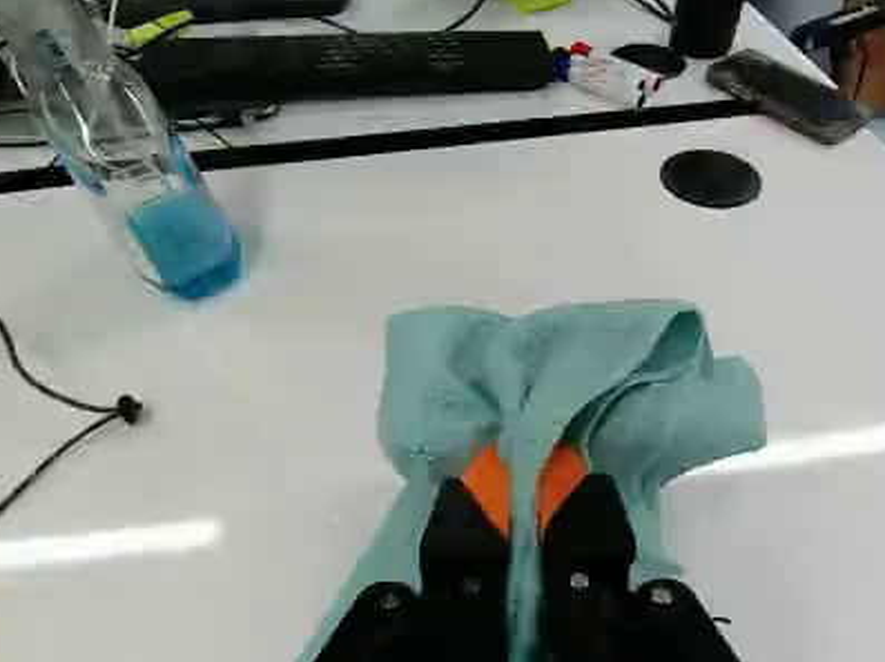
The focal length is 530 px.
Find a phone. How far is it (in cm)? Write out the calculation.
Pixel: (779, 92)
Opposite edges: (720, 62), (858, 130)
Apparent span = √((858 - 720)² + (130 - 62)²) = 154 px
Physical span ≈ 16.4 cm
Distance from the camera = focal length × physical span / apparent span = 530 × 16.4 / 154 = 56.4 cm
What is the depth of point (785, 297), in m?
0.40
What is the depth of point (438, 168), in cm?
49.9
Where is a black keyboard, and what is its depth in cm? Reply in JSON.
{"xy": [195, 72], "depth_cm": 53.5}
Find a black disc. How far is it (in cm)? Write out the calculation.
Pixel: (705, 177)
Opposite edges: (663, 171), (758, 187)
Apparent span = √((758 - 663)² + (187 - 171)²) = 96 px
Physical span ≈ 8.5 cm
Distance from the camera = focal length × physical span / apparent span = 530 × 8.5 / 96 = 46.9 cm
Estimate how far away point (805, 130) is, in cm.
52.4
